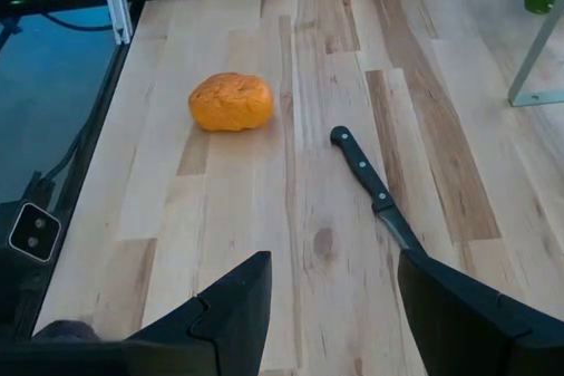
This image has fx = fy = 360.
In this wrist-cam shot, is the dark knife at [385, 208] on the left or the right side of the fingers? The answer is right.
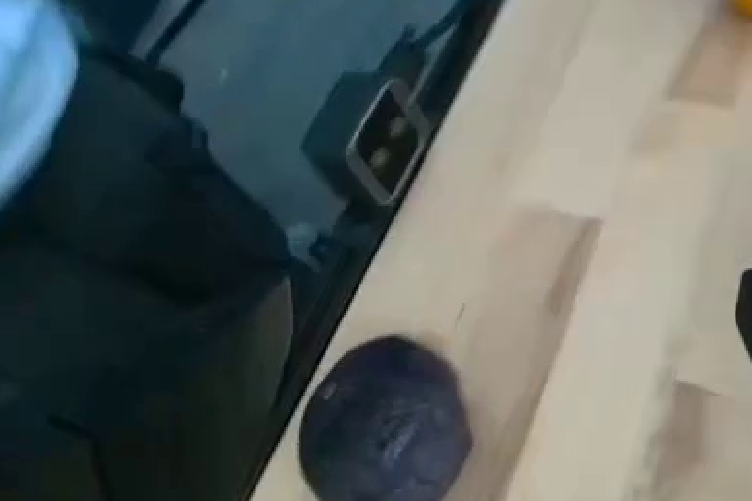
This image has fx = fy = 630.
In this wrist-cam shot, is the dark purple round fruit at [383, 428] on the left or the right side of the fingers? The answer is left.
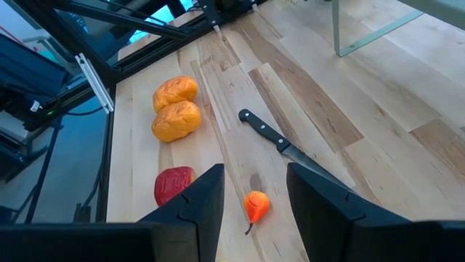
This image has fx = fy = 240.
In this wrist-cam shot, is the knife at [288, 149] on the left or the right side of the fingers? The answer is right.
